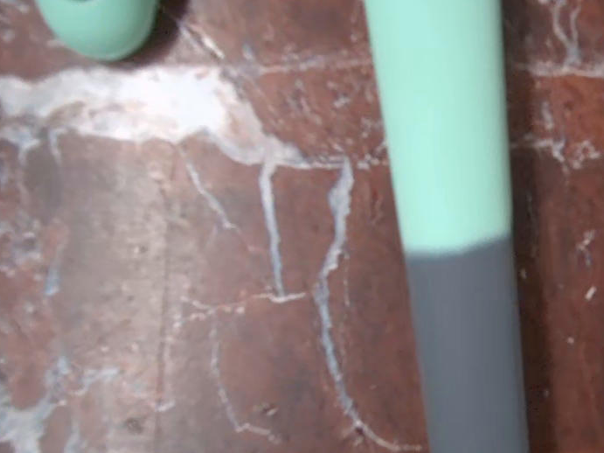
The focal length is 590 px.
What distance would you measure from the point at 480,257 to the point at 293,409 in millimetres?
40

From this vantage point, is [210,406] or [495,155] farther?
[210,406]

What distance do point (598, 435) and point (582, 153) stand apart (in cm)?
4.3

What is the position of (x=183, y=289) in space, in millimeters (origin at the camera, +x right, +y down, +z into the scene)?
(-16, 9, 100)

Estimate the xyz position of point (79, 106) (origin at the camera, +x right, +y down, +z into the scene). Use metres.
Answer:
(-0.030, -0.016, 0.103)

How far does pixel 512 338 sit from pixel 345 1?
5.3 cm

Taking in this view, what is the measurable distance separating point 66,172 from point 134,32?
0.022 meters

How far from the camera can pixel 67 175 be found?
10.3 cm

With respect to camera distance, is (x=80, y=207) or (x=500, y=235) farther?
(x=80, y=207)

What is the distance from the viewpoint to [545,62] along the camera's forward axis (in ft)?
0.286

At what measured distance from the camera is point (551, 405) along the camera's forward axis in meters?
0.087

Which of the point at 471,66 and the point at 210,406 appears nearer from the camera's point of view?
the point at 471,66

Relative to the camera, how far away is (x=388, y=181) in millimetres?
93

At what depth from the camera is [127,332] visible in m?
0.102

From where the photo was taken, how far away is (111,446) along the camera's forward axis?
10.3cm

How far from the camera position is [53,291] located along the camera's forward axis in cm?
10.4

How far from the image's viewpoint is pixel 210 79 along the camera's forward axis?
0.323 ft

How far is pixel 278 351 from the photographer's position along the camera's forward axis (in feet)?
0.317

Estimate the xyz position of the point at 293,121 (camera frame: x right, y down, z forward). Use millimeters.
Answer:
(0, -15, 96)

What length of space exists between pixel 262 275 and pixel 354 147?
23mm
